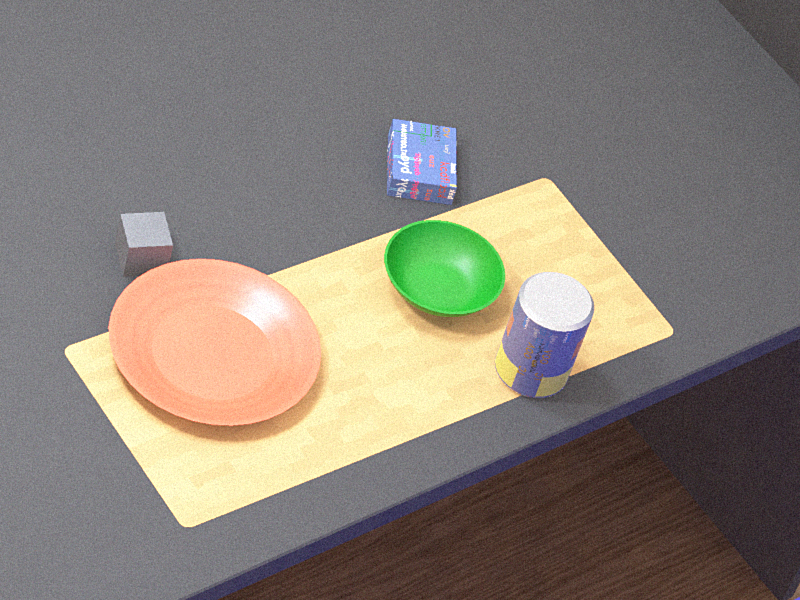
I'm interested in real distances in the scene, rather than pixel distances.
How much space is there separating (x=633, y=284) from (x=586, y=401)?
0.563 feet

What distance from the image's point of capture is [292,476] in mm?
2626

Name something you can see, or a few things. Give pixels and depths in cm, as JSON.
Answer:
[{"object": "block", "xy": [143, 242], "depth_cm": 271.8}, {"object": "box", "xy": [422, 162], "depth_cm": 288.8}]

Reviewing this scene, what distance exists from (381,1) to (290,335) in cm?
51.0

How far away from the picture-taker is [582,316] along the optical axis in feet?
8.796

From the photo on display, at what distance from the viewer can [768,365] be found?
3.334 metres

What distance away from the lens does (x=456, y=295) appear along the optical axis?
9.219 feet

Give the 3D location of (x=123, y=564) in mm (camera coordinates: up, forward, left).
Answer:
(-236, 2523, 247)

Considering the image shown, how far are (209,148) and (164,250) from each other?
187 mm

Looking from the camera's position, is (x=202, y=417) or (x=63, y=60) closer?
(x=202, y=417)

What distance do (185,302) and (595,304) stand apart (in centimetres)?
42.0

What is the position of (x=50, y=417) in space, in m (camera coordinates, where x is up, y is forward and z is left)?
(-0.108, 2.613, 0.323)

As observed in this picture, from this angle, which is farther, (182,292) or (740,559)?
(740,559)

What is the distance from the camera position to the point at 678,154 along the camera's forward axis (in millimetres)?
3013

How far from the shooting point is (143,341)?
2.684 metres

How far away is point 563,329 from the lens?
266.9 centimetres

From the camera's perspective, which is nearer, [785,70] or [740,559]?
[785,70]

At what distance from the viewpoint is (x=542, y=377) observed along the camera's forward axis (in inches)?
107.10
